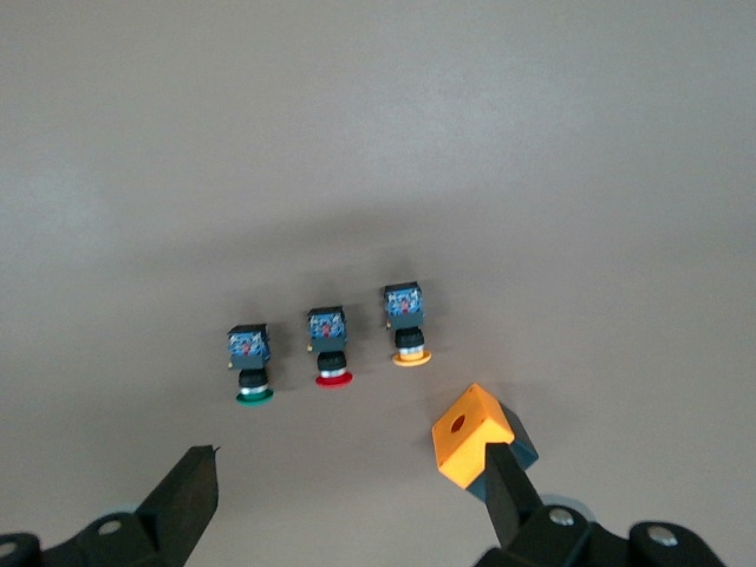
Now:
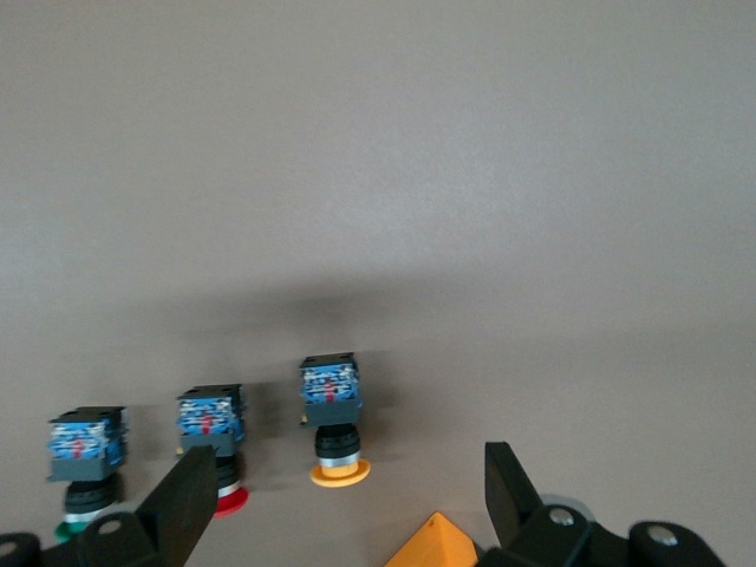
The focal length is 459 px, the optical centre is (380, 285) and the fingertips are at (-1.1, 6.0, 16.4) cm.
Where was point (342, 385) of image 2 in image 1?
[413, 302]
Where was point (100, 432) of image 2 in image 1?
[259, 339]
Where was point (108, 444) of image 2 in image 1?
[263, 346]
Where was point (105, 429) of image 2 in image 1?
[261, 336]
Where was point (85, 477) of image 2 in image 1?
[251, 367]
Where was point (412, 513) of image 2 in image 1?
[458, 384]
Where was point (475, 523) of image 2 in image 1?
[499, 390]
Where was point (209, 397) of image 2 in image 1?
[327, 313]
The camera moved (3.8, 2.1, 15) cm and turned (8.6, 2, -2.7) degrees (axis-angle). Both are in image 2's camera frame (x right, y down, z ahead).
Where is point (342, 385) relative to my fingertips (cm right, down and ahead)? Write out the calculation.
In image 1: (413, 302)
Lens distortion: small
Corrected for the turn = (413, 302) rotated by (-8.6, -2, 2.7) degrees = (395, 373)
Parallax in x = 395 - 342 = 53 px
Pixels from centre = 395 - 380 = 15 px
Depth = (focal length * move right - pixels from centre * move ahead) / parallax = (459 * 3.8 - 15 * 15) / 53 = (1744.2 - 225) / 53 = 1519.2 / 53 = 28.7 cm
Right of the camera = (x - centre x) * depth / focal length = (342 - 380) * 28.7 / 459 = -2.4 cm
Down from the camera = (y - centre y) * depth / focal length = (385 - 285) * 28.7 / 459 = 6.3 cm
Offset = (right, down, depth) - fingertips = (-2.4, 6.3, 28.7) - (-1.1, 6.0, 16.4) = (-1.3, 0.3, 12.3) cm
Would the fingertips close on that exact spot? no
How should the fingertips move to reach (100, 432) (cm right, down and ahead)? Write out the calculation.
In image 1: (259, 339)
Lens distortion: small
Corrected for the turn = (259, 339) rotated by (-8.6, -2, 2.7) degrees = (234, 405)
Parallax in x = 234 - 100 = 134 px
Pixels from centre = 234 - 380 = -146 px
Depth = (focal length * move right - pixels from centre * move ahead) / parallax = (459 * 3.8 - (-146) * 15) / 134 = (1744.2 - (-2190)) / 134 = 3934.2 / 134 = 29.4 cm
Right of the camera ≈ -18.2 cm
Down from the camera ≈ 9.6 cm
Offset = (right, down, depth) - fingertips = (-18.2, 9.6, 29.4) - (-1.1, 6.0, 16.4) = (-17.1, 3.6, 13.0) cm
Would the fingertips close on that exact spot? no
